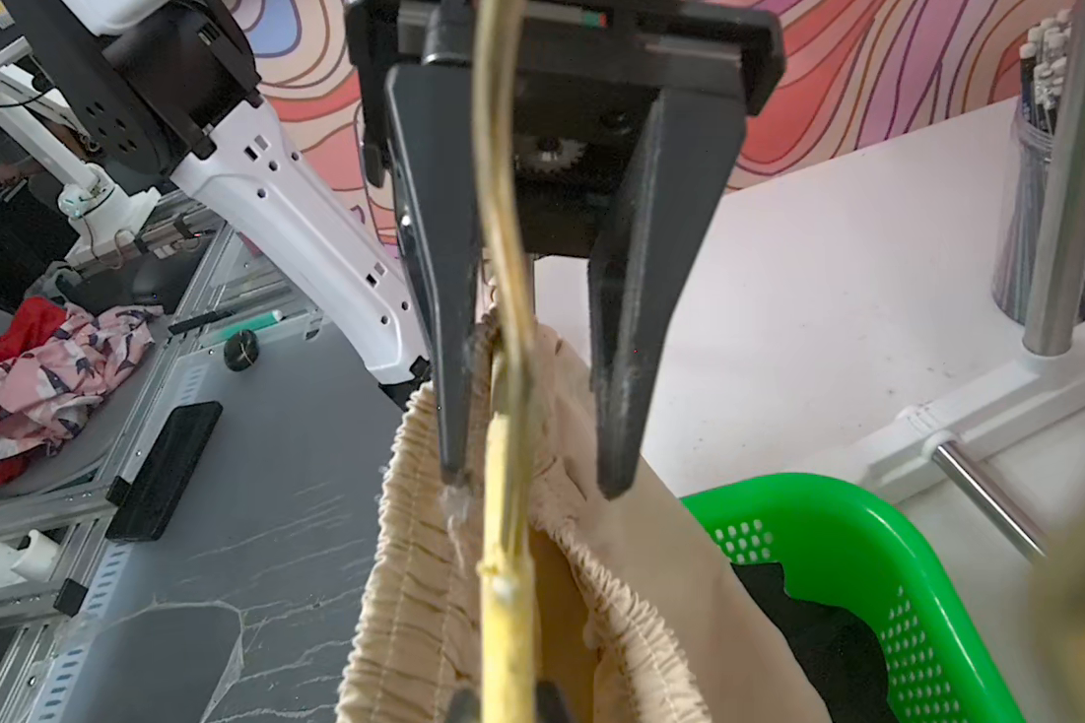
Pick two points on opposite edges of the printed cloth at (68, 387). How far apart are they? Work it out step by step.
Actual span ≈ 13.4 cm
Opposite edges: (37, 345), (89, 415)
Span in pixels = √((89 - 37)² + (415 - 345)²) = 87 px
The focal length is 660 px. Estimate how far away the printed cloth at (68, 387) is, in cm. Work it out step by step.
Distance from the camera = focal length · actual span / span in pixels = 660 · 13.4 / 87 = 101.7 cm
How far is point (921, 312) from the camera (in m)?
0.52
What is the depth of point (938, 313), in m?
0.51
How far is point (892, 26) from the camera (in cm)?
64.4
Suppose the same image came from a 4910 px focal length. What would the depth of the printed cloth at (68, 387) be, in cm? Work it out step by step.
Distance from the camera = focal length · actual span / span in pixels = 4910 · 13.4 / 87 = 756.3 cm
